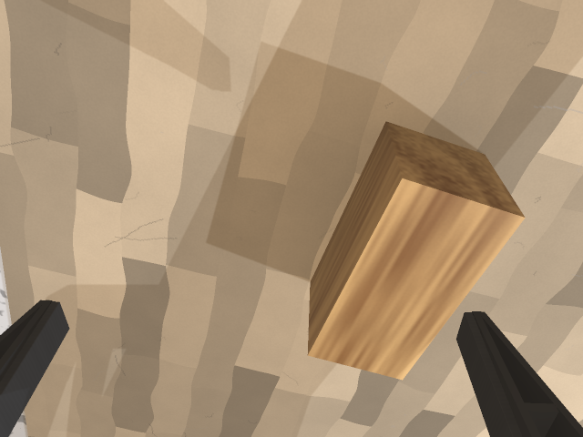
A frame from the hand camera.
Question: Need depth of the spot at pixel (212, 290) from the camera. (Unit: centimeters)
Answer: Roughly 22.2 centimeters.

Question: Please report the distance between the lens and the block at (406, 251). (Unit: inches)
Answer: About 5.9 inches.

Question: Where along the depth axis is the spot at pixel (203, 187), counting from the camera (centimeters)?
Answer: 18.9 centimeters or so.

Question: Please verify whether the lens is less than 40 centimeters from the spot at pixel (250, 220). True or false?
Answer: True.

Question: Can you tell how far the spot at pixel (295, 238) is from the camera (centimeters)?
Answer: Around 20.1 centimeters.

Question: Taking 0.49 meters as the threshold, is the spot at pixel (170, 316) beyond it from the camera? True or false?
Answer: False.

